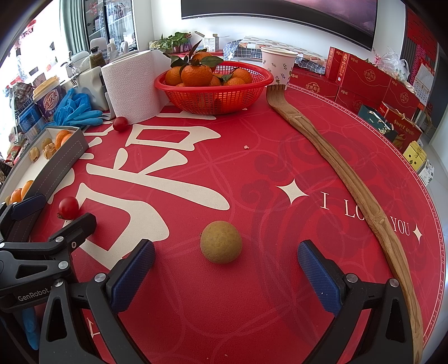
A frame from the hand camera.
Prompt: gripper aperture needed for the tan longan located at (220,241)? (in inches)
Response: Around 1.0 inches across.

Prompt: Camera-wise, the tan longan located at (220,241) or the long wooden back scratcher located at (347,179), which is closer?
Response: Pretty sure it's the tan longan.

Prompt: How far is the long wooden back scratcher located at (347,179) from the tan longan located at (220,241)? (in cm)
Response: Roughly 13.8 centimeters.

